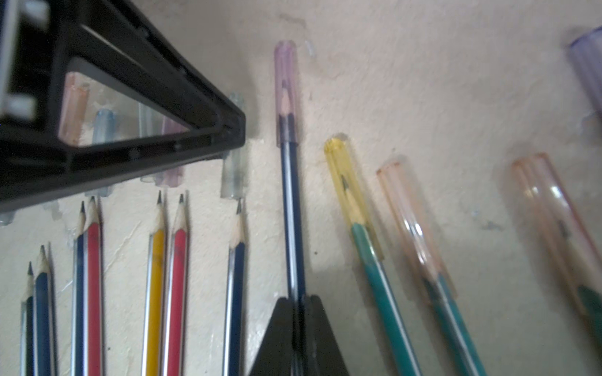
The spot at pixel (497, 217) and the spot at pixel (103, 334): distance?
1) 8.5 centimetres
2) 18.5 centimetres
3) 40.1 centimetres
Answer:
2
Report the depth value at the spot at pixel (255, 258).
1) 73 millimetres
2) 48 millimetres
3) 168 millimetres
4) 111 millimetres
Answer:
4
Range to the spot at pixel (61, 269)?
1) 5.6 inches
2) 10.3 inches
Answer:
1
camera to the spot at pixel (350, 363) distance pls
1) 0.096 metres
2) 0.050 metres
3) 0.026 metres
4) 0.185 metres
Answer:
1
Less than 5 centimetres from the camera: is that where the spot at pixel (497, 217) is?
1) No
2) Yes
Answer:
1
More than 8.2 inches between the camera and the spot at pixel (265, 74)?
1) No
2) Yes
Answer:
1
